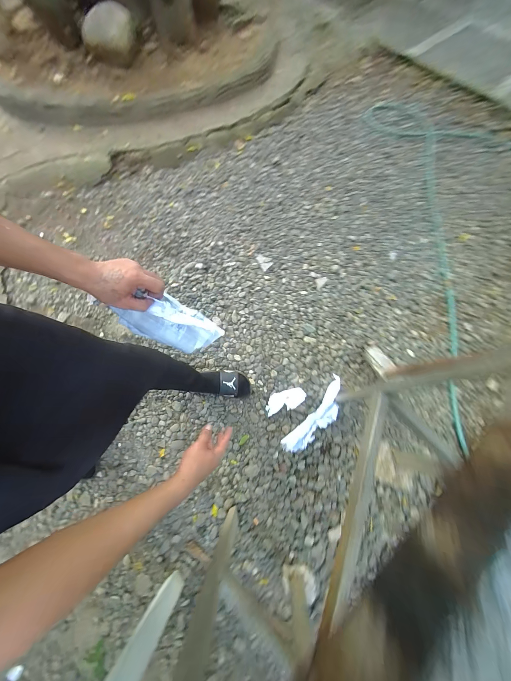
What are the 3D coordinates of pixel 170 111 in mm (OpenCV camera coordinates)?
(-552, -1490, 1511)

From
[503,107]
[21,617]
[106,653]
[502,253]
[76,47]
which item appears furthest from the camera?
[503,107]

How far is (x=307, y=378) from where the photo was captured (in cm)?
102.8

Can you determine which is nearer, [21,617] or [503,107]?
[21,617]

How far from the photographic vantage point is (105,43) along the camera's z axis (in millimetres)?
1347

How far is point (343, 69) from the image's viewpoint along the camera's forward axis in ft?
5.948

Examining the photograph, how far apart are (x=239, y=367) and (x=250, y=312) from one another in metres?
0.273

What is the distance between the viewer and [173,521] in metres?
0.881

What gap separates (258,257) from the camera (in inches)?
48.21

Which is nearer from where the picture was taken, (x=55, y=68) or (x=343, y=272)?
(x=343, y=272)

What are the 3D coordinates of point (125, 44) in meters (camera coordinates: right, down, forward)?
(-0.745, -1.703, 1.333)

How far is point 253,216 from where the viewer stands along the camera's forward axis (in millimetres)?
1316

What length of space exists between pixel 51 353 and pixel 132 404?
0.233 metres

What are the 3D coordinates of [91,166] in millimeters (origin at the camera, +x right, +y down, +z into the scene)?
(-987, -1052, 1402)

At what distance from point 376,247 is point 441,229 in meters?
0.408

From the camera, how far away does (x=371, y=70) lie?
1.795 metres

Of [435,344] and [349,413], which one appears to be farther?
[435,344]

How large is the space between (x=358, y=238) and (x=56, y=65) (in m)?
2.084

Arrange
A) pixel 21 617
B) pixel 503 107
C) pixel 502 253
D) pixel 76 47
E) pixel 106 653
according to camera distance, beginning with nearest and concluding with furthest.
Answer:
pixel 21 617, pixel 106 653, pixel 502 253, pixel 76 47, pixel 503 107

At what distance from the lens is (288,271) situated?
1.205m

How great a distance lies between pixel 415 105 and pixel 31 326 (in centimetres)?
255.4

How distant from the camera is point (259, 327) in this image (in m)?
1.106

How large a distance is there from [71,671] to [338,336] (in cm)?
156.8
